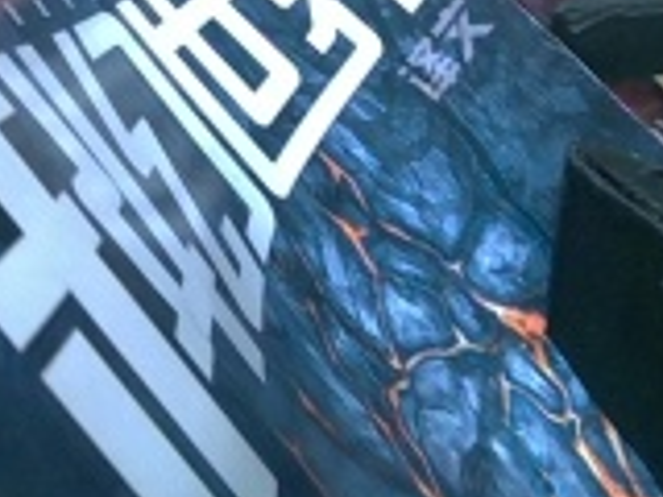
[request] Which is closer: the spot at (275,35), the spot at (163,130)? Answer in JSON.
[reply] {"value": "spot at (163,130)"}
[request] Is the spot at (615,159) more in the foreground than the spot at (507,159)? Answer in JSON.
[reply] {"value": true}
[request] What's the straight distance from the spot at (615,159) over to the spot at (275,35)? Use cm. Answer in JSON.
[reply] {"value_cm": 8.5}
